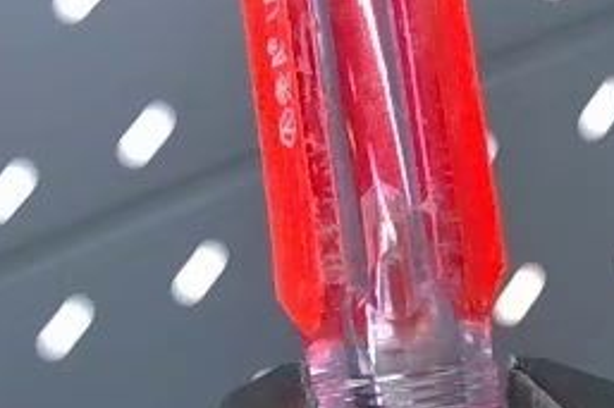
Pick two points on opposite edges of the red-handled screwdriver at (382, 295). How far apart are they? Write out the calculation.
True span ≈ 2.2 cm
Endpoints: (284, 308), (495, 281)
Apparent span = √((495 - 284)² + (308 - 281)²) = 213 px
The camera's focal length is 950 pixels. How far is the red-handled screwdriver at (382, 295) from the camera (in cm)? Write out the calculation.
Depth = focal length · true span / apparent span = 950 · 2.2 / 213 = 9.8 cm
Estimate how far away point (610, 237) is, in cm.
15.9
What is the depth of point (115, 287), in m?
0.157
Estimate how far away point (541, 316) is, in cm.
15.9
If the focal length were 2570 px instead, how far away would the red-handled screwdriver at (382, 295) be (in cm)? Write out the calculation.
Depth = focal length · true span / apparent span = 2570 · 2.2 / 213 = 26.5 cm
